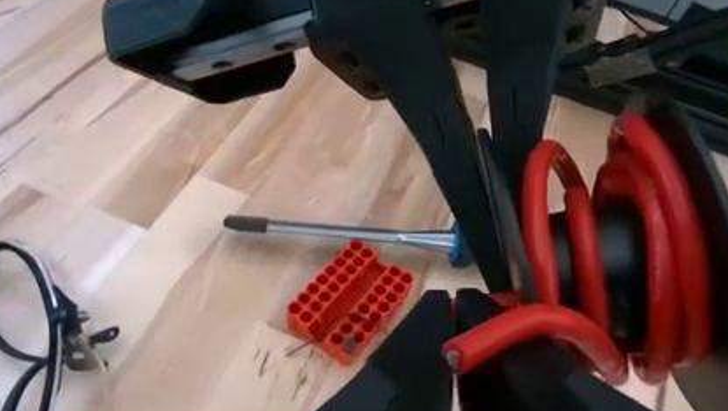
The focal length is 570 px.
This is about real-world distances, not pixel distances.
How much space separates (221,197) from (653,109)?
0.30 metres

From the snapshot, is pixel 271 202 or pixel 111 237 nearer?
pixel 111 237

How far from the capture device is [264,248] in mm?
352

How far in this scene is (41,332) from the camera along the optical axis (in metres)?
0.30

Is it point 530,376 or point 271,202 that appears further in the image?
point 271,202

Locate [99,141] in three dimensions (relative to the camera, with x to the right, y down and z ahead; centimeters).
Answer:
(-17.9, -4.3, 39.1)

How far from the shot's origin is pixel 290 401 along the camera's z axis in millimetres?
293

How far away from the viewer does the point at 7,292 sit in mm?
313

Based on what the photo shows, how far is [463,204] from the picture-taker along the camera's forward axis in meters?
0.14

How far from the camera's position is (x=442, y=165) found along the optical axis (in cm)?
14.0

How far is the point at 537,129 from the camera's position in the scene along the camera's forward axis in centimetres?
13.3

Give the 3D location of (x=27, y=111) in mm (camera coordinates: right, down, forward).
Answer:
(-233, -65, 401)

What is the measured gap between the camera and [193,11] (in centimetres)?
14.3

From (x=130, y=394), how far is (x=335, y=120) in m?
0.24

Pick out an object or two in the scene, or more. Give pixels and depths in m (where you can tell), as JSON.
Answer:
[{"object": "red bit holder", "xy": [355, 292], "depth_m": 0.329}, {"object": "thin black cord", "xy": [20, 308]}]

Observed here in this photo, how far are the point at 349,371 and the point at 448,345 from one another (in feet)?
0.79

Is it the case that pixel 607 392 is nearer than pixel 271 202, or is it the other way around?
pixel 607 392

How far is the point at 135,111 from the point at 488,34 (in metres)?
0.34
